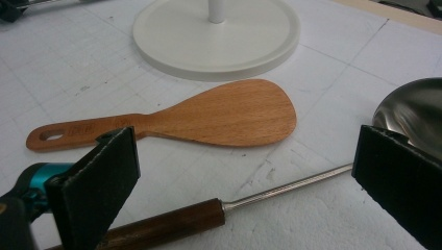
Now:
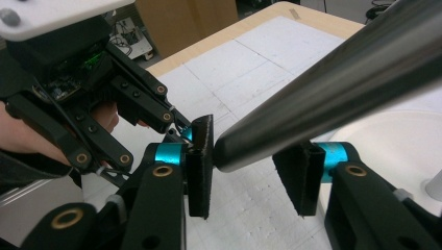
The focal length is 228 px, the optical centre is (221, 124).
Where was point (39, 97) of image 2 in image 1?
out of view
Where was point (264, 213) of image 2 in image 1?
[86, 52]
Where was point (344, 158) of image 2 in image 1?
out of view
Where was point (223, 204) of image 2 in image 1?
[47, 54]
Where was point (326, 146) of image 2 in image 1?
out of view
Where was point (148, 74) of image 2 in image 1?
out of view
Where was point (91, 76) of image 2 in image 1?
out of view
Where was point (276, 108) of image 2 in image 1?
out of view
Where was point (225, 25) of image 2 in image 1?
out of view
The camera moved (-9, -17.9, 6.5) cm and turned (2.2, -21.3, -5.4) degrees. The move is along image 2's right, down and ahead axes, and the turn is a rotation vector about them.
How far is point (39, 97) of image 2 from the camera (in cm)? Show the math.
Match in image 1: out of view, so can't triangulate
Depth ≈ 12.9 cm
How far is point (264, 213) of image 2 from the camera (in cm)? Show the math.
Match in image 1: (86, 52)
Lens distortion: small
With the camera's turn undone = (86, 52) rotated by (-2.2, 21.3, 5.4) degrees = (190, 63)
Disparity in y = 63 − 213 = -150 px
Pixels from centre = 63 − 124 = -61 px
Depth = (focal length × move down − pixels from centre × move ahead) ÷ disparity = (228 × (-17.9) − (-61) × 6.5) ÷ (-150) = (-4081.2 − (-396.5)) ÷ (-150) = -3684.7 ÷ (-150) = 24.6 cm
